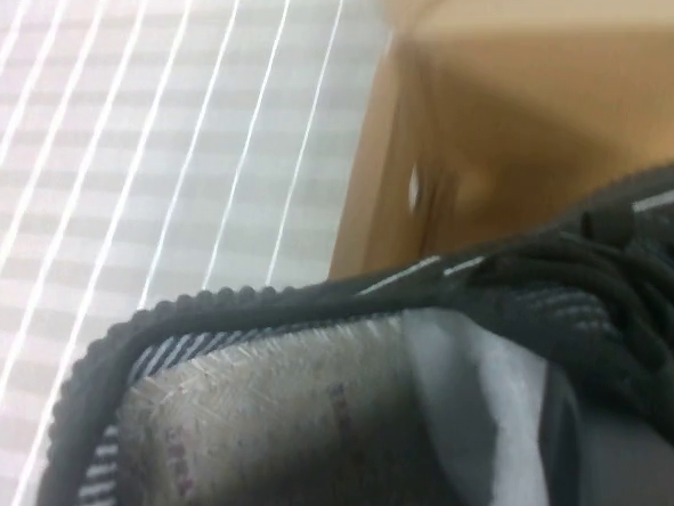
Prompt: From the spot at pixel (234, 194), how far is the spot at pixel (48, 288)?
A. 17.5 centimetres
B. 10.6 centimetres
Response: A

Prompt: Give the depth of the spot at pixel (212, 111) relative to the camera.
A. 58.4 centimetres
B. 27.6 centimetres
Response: A

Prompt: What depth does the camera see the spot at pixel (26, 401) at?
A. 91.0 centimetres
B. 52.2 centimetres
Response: B

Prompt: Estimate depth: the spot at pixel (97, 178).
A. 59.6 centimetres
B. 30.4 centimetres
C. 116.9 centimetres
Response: A

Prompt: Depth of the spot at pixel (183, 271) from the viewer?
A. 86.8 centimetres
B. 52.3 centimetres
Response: B

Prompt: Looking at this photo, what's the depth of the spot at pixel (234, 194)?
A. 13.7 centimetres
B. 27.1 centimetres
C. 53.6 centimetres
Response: C

